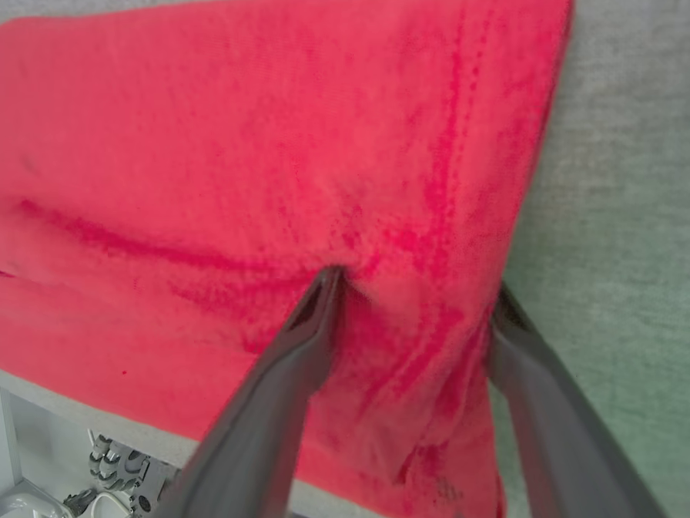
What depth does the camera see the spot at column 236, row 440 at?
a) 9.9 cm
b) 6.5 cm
b) 6.5 cm

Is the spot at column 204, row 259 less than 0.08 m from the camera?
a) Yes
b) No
b) No

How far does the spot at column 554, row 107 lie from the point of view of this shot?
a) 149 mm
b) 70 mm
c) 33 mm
b) 70 mm

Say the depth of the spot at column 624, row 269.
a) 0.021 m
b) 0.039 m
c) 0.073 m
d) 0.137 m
c) 0.073 m

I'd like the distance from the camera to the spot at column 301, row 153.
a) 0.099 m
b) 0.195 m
a) 0.099 m

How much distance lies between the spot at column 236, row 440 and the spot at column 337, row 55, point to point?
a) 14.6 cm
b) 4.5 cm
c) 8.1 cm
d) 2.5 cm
c) 8.1 cm

